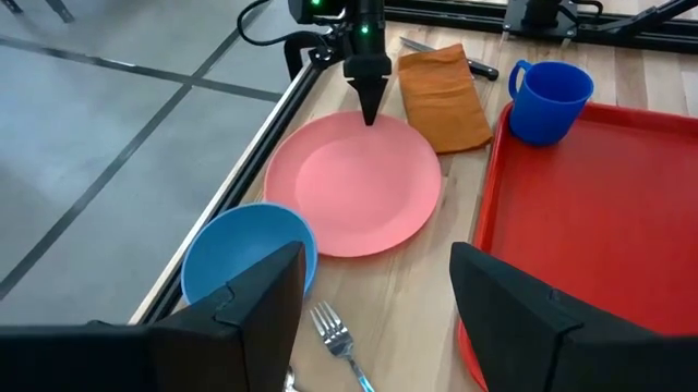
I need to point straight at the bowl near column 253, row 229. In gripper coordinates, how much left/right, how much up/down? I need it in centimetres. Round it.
Left by 13 centimetres, down by 13 centimetres

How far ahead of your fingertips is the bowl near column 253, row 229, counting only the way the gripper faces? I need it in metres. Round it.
0.30 metres

